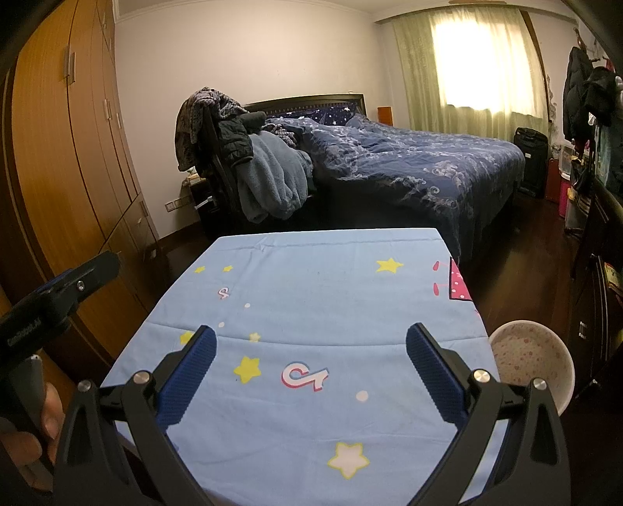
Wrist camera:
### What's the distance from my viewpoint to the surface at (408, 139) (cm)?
about 164.7 cm

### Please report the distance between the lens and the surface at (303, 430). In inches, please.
about 7.9 in

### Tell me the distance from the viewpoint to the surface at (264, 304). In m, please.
about 0.379 m

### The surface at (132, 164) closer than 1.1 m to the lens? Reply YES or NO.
NO

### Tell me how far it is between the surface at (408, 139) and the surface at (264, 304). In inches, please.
about 72.7 in

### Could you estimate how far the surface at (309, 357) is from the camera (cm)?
about 28.0 cm

